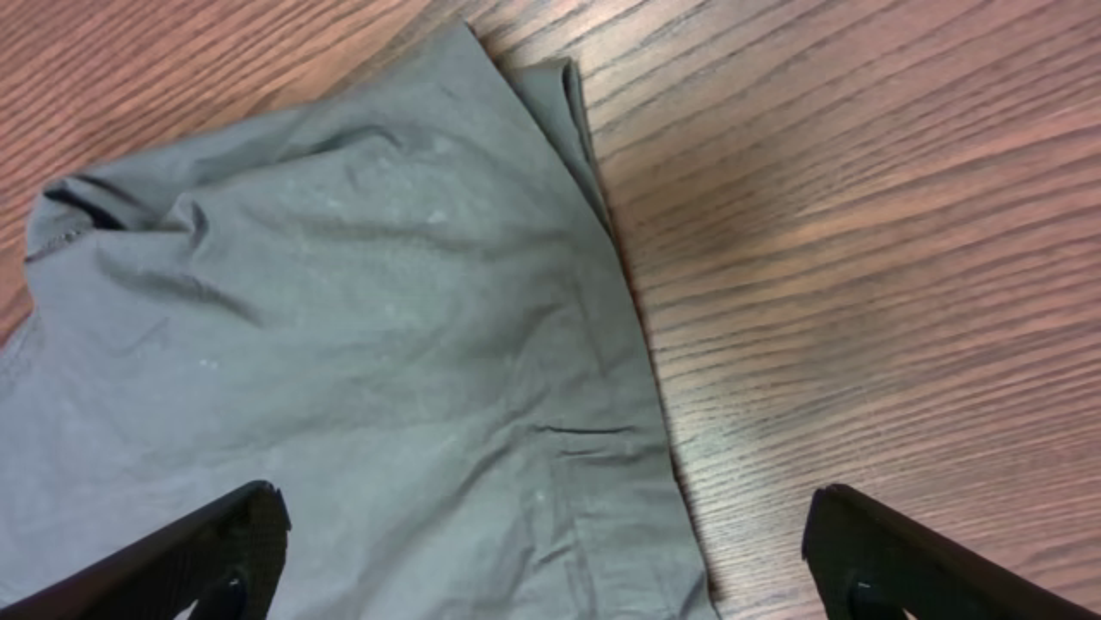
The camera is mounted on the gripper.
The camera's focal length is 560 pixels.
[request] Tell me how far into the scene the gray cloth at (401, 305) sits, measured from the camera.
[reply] It's roughly 0.237 metres from the lens.
